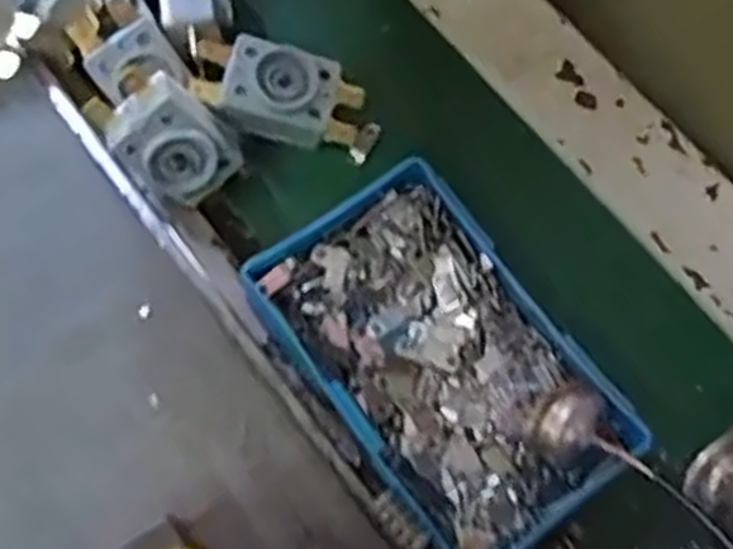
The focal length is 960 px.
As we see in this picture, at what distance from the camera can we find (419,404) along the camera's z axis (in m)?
0.302

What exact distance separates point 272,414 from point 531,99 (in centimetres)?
14.8

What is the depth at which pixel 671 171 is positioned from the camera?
1.087ft

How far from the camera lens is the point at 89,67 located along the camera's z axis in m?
0.316

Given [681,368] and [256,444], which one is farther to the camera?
[681,368]

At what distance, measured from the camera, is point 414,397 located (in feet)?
0.994

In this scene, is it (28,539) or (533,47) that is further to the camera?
(533,47)

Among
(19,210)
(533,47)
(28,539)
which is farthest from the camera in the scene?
(533,47)

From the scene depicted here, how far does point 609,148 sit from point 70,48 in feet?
0.621

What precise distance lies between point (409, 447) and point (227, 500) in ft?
0.197

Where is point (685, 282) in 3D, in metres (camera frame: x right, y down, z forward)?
(0.106, 0.003, 0.320)

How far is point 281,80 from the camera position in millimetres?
320

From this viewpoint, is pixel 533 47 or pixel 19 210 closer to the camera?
pixel 19 210

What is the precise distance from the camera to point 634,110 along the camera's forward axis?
1.112 feet

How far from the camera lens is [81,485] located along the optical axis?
0.271 metres

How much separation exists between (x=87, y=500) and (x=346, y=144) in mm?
143

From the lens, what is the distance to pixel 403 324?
31.0 cm

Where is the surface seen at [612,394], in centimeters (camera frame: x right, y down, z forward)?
(7.3, 3.5, 28.8)

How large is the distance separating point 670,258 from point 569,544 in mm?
101

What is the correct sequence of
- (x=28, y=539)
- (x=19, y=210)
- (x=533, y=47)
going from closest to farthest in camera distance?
(x=28, y=539), (x=19, y=210), (x=533, y=47)

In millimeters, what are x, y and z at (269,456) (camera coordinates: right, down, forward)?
(-27, 51, 274)

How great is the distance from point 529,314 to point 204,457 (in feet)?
0.350

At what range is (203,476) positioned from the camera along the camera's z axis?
10.68 inches
